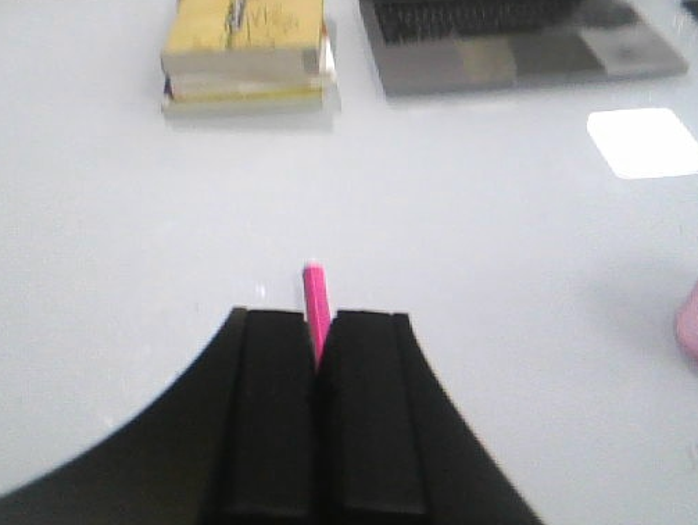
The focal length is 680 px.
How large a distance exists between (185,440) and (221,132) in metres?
0.57

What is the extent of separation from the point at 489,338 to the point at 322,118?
274 millimetres

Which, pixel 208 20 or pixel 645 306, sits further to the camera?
pixel 208 20

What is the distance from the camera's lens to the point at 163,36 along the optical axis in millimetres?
744

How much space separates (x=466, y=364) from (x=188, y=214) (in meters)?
0.25

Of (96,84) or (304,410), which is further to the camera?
(96,84)

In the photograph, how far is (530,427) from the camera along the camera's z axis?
0.43m

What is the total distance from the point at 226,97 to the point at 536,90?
299 mm

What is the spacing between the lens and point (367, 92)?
66.3cm

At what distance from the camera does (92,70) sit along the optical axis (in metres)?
0.69

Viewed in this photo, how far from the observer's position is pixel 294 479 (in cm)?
7.8

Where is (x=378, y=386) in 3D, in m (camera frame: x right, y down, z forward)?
(0.004, 0.017, 0.093)

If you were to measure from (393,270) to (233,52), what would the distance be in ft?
0.81

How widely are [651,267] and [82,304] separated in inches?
16.28

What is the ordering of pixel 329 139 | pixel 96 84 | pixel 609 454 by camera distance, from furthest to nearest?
1. pixel 96 84
2. pixel 329 139
3. pixel 609 454

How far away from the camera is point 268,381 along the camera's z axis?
9.5cm

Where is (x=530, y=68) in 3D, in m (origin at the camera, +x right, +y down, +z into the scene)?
(0.182, -0.194, 0.677)

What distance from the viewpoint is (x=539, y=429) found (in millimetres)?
427

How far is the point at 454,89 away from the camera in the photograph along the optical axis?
65.5cm

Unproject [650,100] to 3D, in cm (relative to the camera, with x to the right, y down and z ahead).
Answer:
(28.5, -15.4, 65.2)

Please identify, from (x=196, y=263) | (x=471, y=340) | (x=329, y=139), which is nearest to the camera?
(x=471, y=340)

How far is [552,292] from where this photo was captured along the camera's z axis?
49.7 centimetres

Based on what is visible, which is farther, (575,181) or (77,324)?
(575,181)
